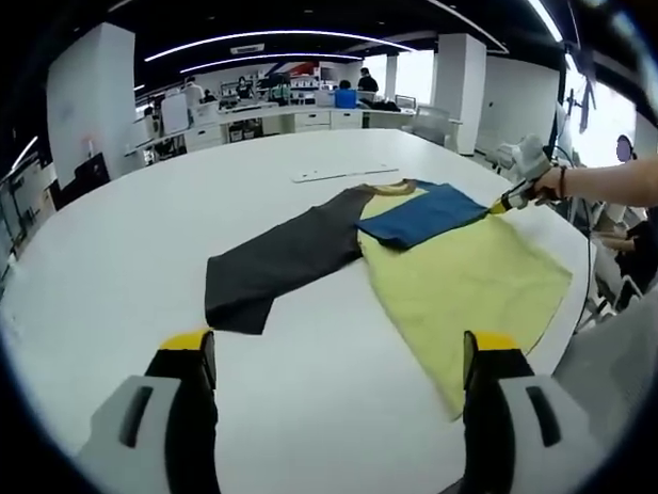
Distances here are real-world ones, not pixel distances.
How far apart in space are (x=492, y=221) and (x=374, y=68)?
7.097 metres

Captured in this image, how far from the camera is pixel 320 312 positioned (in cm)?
23.1

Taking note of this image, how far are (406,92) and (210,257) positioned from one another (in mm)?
6334

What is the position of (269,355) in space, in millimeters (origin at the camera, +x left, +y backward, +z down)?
(57, -189, 103)

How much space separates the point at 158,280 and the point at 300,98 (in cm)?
574.4

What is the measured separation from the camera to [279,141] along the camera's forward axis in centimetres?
83.1

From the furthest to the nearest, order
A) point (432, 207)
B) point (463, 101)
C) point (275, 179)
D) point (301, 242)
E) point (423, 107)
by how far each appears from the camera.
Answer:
point (463, 101) → point (423, 107) → point (275, 179) → point (432, 207) → point (301, 242)

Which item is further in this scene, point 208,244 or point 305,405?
point 208,244

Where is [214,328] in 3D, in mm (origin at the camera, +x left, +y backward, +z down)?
(122, -207, 87)

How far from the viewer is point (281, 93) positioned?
15.128 feet

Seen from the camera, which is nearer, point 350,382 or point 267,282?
point 350,382

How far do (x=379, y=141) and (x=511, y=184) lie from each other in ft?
1.834

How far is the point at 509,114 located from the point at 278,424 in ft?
18.221

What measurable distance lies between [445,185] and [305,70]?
6.962 metres

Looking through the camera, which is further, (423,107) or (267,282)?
(423,107)

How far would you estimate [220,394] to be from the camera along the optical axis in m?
0.153

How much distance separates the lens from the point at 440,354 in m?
0.183

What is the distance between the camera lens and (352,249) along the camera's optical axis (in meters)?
0.304

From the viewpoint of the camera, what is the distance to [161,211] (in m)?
0.409

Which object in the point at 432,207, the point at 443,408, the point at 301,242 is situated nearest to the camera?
the point at 443,408

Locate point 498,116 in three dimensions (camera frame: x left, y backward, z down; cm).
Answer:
(-367.2, -321.4, -279.7)

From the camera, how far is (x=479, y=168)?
673mm

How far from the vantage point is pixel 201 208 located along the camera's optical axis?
410 millimetres
